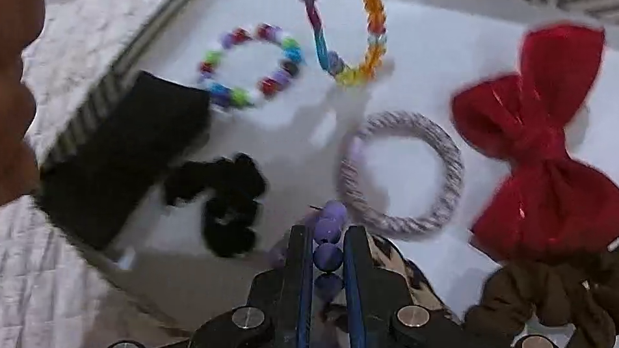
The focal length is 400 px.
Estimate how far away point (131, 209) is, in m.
0.192
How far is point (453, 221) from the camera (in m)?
0.159
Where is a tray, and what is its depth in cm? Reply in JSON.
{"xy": [458, 20], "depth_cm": 21.9}
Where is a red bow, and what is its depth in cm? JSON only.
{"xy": [555, 208], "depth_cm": 12.9}
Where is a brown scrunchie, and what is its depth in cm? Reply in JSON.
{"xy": [595, 293], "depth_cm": 9.9}
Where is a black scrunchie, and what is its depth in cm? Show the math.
Location: (237, 185)
Opposite edges: (210, 162), (226, 256)
Span in the image = √((226 - 210)² + (256 - 162)²) = 95 px
Physical span ≈ 4.3 cm
Distance from the camera = focal length × physical span / span in the image = 400 × 4.3 / 95 = 18.1 cm
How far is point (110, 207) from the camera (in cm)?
18.3
